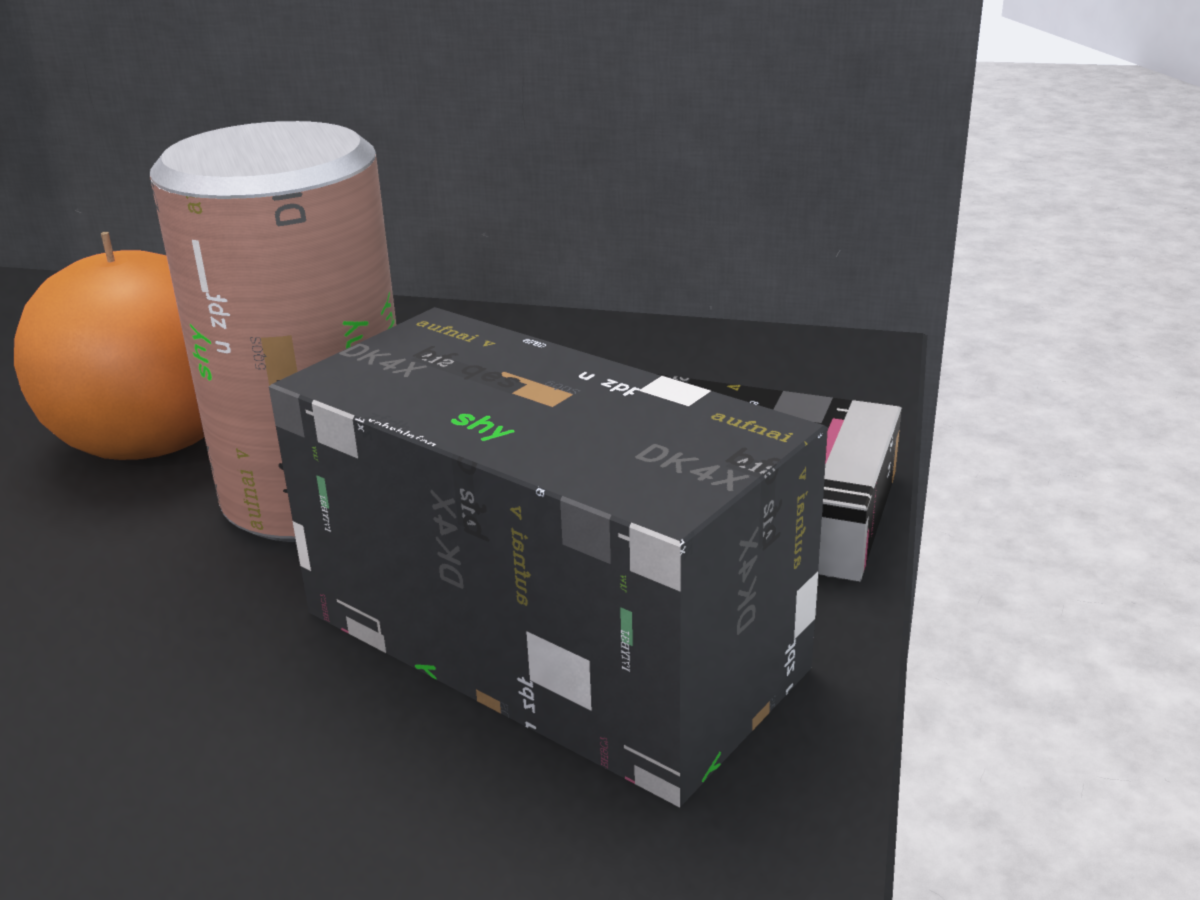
Is the can at (268, 283) nearer to the camera than the box at (560, 537), or the other way round?
The box.
depth from camera for the point at (897, 603)
Use metres.
0.372 meters.
Estimate the camera's range to the point at (232, 475). Use metres.
0.400 meters.
depth of the point at (834, 432)
Use metres.
0.406 meters.
Of the point at (168, 231) and the point at (402, 794), which has the smaller depth?
The point at (402, 794).
Range to the point at (538, 392)? Use metres.
0.329 meters.
From the camera, how far is the point at (922, 544)? Use metres.
1.780 meters.
